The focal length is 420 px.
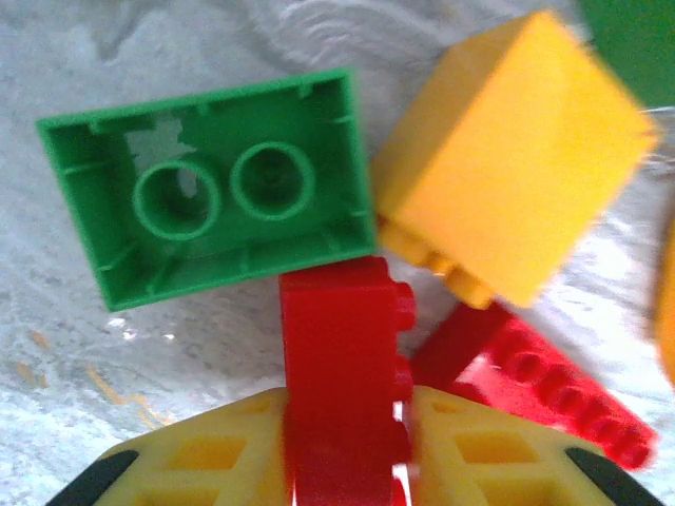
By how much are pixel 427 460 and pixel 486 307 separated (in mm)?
44

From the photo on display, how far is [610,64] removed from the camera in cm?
9.4

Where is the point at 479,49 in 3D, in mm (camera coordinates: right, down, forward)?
(24, -36, 72)

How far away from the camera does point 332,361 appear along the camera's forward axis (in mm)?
71

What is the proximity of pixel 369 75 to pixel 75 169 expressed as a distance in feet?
0.19

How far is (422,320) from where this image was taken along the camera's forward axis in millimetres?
108

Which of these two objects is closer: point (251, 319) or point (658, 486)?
point (251, 319)

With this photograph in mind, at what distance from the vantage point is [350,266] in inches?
3.05

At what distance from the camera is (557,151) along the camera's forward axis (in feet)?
0.22

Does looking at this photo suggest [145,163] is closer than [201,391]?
Yes

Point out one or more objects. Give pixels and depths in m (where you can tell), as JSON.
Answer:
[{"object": "red brick", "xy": [343, 369], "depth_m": 0.072}, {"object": "flat red plate", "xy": [538, 395], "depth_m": 0.096}, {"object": "yellow brick", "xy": [506, 201], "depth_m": 0.068}, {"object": "upturned green brick", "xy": [227, 194]}]

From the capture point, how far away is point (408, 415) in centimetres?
8.3

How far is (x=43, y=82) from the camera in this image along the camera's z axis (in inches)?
3.05

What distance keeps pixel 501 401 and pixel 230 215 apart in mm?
73

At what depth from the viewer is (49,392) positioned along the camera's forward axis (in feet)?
0.31

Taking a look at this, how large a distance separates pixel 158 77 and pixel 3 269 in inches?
2.04

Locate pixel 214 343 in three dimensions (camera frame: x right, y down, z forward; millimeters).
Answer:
(-31, 22, 99)

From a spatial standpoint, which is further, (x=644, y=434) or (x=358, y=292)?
(x=644, y=434)
